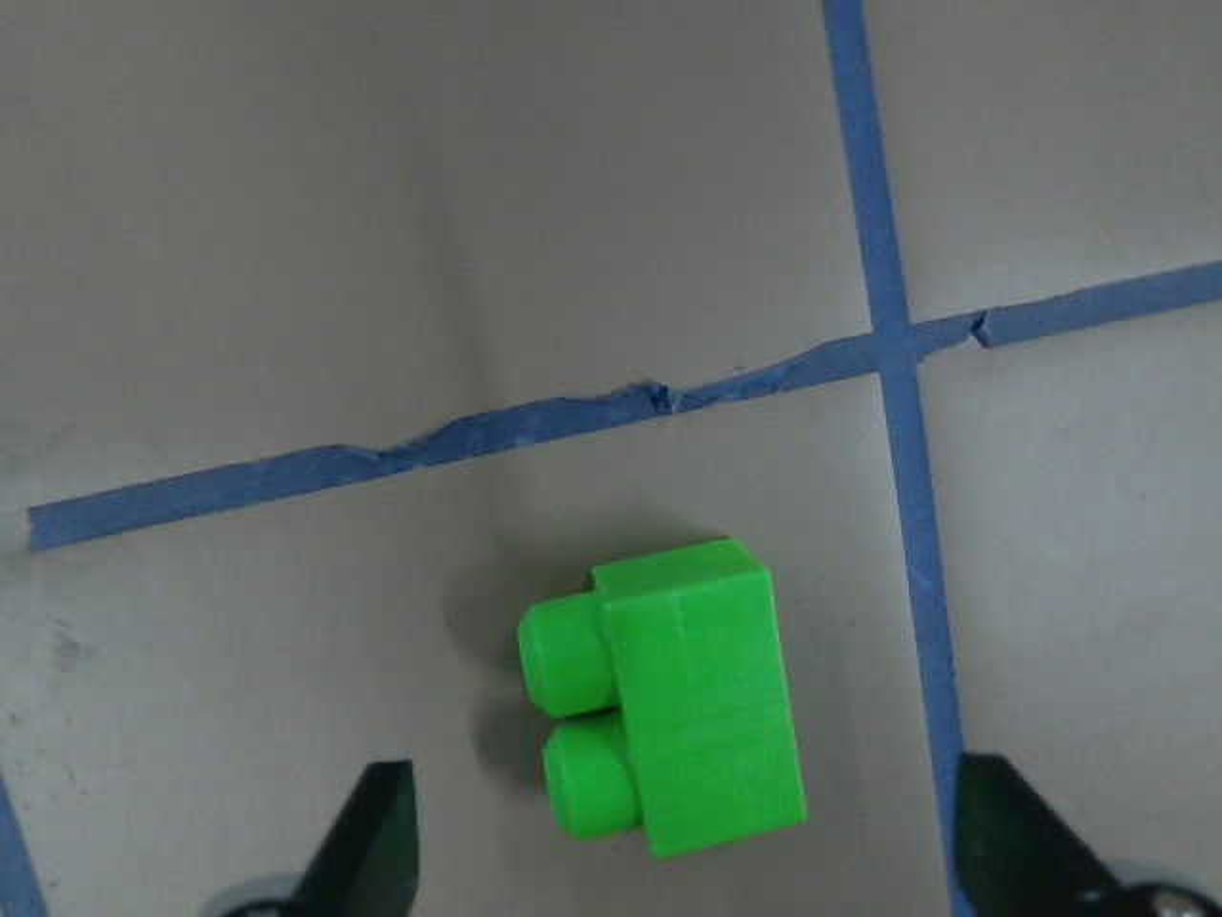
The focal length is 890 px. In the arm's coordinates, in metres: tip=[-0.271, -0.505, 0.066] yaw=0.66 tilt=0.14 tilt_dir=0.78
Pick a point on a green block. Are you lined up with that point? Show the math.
Green block: pixel (663, 663)
Where the gripper would land: (647, 708)
Offset right in the picture ≈ 0.003 m
Offset up in the picture ≈ 0.010 m
Picture right, in the arm's axes = (cos(yaw), sin(yaw)) = (cos(0.66), sin(0.66)) = (0.790, 0.613)
Picture up, in the arm's axes = (-sin(yaw), cos(yaw)) = (-0.613, 0.790)
Move = offset right × picture right + offset up × picture up = 0.003 × (0.790, 0.613) + 0.010 × (-0.613, 0.790) = (-0.004, 0.010) m
Target = tip + move = (-0.271, -0.505) + (-0.004, 0.010) = (-0.275, -0.495) m
Length of the move = √((-0.004)² + 0.010²) = 0.011 m
Lined up (within 0.02 m)? 0.011 < 0.02, so yes
